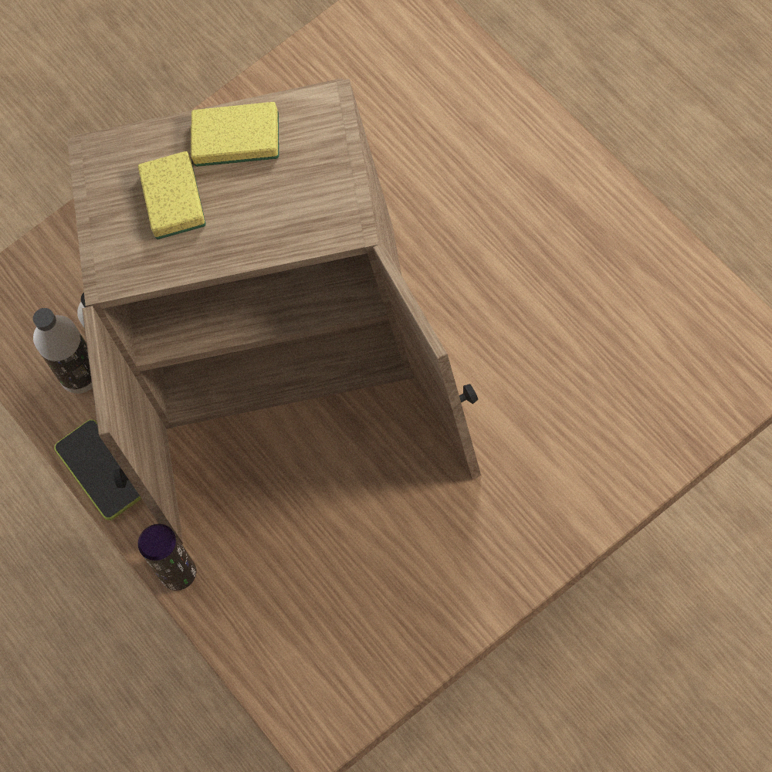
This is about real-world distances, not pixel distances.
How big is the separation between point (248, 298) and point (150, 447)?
0.805 feet

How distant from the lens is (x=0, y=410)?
4265 millimetres

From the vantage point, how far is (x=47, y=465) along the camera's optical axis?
420.1 centimetres

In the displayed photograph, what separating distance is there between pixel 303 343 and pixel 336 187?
411mm

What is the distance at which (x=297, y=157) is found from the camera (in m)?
2.828

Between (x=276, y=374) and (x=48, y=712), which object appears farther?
(x=48, y=712)

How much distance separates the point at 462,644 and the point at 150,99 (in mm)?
1916

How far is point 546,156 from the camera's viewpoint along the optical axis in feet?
10.658

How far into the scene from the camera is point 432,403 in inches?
119.92

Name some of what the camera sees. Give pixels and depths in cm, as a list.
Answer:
- sponge (171,195): 280.2 cm
- phone (96,470): 313.3 cm

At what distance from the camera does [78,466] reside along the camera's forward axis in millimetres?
3140

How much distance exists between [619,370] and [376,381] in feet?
1.143

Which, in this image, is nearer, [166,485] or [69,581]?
[166,485]

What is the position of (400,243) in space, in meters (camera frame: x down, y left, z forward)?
(-0.212, -0.021, 3.223)

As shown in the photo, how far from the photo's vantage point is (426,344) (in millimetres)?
2722

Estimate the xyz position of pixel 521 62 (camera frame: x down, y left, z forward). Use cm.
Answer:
(-65.9, -27.6, 442.0)

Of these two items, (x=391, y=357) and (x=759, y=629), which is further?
(x=759, y=629)

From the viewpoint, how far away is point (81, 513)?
4149 mm
